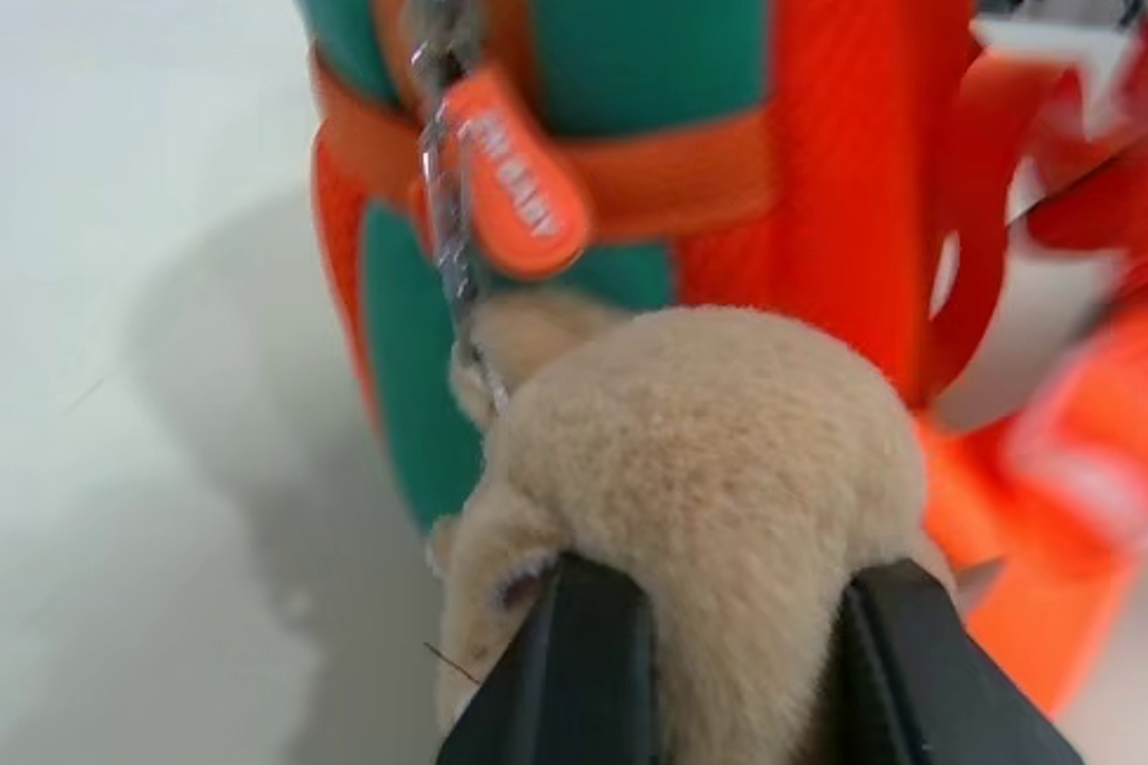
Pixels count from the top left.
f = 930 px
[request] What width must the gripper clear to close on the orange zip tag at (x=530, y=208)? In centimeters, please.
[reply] The orange zip tag at (x=530, y=208): about 1.2 cm.
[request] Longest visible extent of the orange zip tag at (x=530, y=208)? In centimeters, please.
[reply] That's around 2.7 cm.
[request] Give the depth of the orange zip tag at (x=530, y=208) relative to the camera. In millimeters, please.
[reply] That's 114 mm.
